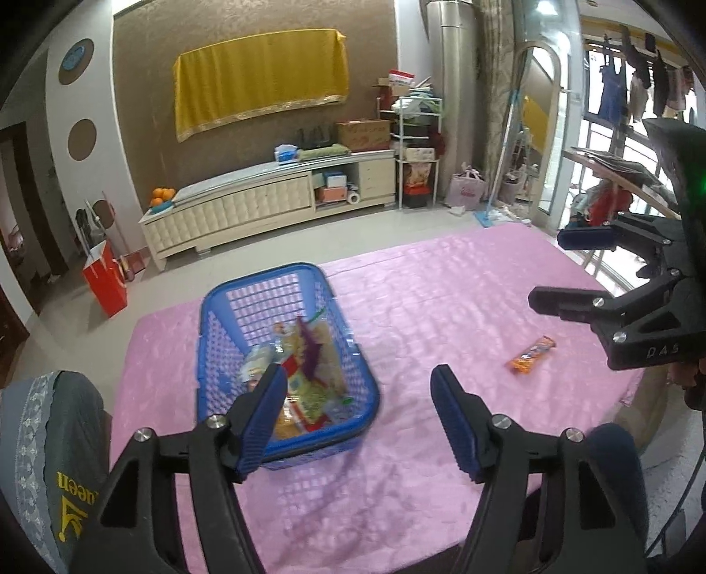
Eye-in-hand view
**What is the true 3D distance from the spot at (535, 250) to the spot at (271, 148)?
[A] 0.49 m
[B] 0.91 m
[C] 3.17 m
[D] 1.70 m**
[D] 1.70 m

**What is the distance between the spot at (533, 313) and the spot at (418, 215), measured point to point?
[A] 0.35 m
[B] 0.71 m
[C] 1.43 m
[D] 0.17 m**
[C] 1.43 m

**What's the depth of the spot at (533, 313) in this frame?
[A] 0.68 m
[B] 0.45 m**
[B] 0.45 m

